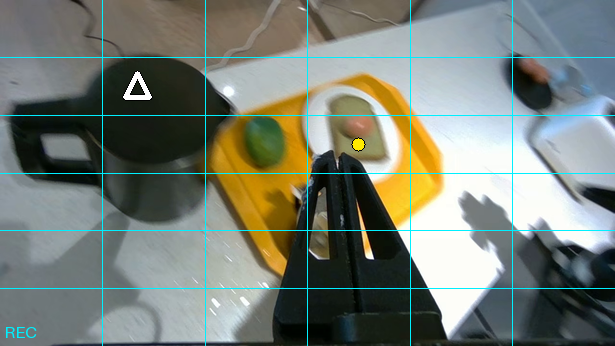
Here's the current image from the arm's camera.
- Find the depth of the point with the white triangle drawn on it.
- about 11.6 in
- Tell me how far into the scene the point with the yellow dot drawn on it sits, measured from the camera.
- about 22.6 in
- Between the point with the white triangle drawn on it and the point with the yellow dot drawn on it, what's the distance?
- about 14.9 in
